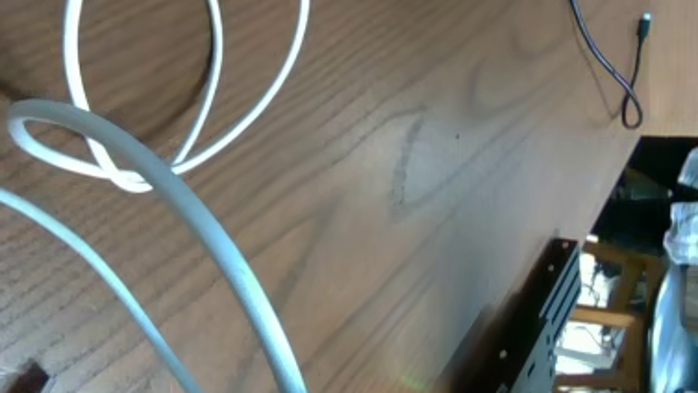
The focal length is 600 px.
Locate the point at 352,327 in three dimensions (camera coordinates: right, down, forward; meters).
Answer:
(0.002, 0.066, 0.299)

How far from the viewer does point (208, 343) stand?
0.220 m

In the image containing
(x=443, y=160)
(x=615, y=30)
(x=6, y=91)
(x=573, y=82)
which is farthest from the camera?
(x=615, y=30)

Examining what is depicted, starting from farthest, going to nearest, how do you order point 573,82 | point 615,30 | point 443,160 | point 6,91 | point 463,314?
point 615,30 > point 573,82 > point 463,314 > point 443,160 > point 6,91

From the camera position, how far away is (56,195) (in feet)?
0.550

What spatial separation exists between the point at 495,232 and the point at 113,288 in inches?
12.14

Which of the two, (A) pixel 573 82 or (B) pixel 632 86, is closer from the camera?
(A) pixel 573 82

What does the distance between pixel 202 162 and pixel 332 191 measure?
7.8 centimetres

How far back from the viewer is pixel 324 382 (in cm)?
28.3

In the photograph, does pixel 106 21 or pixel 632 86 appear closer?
pixel 106 21

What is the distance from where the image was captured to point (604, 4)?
0.599 m

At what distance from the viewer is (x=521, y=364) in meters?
0.433

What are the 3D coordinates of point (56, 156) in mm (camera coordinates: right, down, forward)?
(-81, -11, 162)

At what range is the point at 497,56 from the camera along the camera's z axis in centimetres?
40.7

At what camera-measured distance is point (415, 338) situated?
35.4cm

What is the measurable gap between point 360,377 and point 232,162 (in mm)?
145

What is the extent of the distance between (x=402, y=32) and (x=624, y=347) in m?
1.592

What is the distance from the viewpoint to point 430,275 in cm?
36.1

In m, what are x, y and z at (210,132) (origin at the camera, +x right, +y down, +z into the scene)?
(-0.049, -0.022, 0.213)

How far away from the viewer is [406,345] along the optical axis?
1.136ft

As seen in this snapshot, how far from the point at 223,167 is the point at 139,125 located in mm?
38

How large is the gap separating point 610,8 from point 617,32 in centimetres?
4.0
